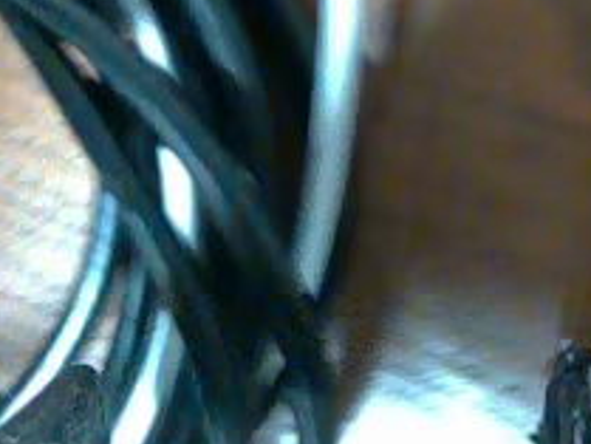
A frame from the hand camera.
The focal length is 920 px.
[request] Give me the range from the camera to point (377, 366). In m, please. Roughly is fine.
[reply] 0.11
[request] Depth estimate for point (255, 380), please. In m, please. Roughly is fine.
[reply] 0.10
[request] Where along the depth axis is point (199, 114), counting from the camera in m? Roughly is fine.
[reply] 0.10
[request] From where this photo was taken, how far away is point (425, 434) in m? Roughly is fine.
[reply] 0.11
